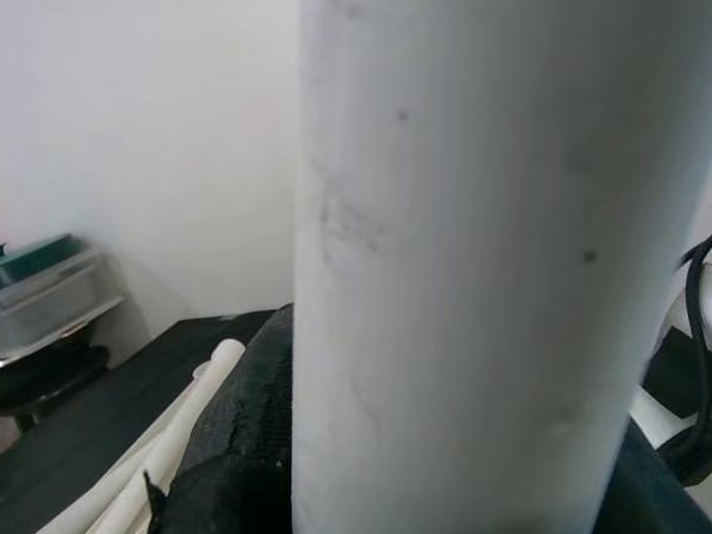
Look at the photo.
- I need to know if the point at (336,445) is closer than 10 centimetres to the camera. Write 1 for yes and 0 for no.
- 1
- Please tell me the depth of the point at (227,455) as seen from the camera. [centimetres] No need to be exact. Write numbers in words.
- Six centimetres.
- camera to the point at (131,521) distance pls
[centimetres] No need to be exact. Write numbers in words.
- Fifty-one centimetres.
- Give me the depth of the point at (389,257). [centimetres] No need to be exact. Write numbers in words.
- Five centimetres.
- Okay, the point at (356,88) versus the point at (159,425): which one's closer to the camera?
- The point at (356,88).
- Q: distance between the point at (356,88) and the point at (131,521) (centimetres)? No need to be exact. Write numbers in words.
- Sixty centimetres.
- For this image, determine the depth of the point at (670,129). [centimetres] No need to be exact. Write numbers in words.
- Five centimetres.
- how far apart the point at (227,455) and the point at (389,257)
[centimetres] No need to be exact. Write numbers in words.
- Three centimetres.
